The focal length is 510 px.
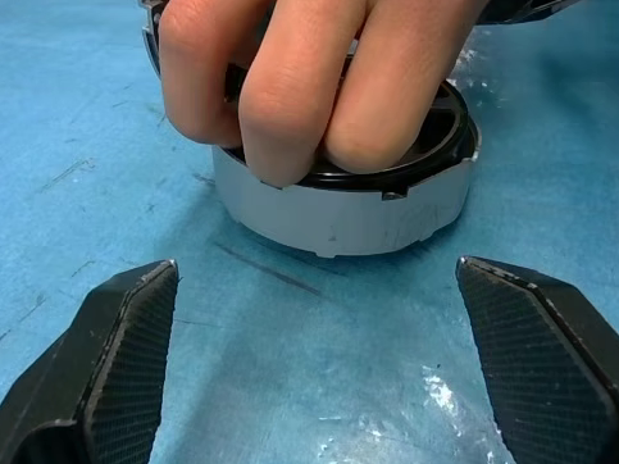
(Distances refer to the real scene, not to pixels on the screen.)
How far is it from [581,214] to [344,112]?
117 millimetres

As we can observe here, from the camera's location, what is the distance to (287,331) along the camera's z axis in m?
0.149

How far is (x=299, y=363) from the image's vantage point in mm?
140

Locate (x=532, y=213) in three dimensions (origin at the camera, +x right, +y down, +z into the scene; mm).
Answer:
(80, -6, 186)

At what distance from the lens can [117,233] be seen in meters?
0.183

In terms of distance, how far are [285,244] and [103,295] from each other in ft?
0.274

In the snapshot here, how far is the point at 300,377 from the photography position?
136 mm

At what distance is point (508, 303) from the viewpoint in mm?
89

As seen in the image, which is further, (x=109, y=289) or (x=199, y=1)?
(x=199, y=1)

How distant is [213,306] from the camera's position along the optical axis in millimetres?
157

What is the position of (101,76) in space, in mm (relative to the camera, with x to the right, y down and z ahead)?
(-121, -91, 286)

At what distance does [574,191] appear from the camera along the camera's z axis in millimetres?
195

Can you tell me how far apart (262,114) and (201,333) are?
72 mm

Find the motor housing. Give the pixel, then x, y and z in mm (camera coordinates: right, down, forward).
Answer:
(344,212), at (10, -5, 145)

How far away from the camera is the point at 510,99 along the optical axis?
0.817 ft

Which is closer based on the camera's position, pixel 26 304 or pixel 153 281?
pixel 153 281

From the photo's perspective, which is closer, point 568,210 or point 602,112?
point 568,210

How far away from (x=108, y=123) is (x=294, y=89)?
0.559 ft
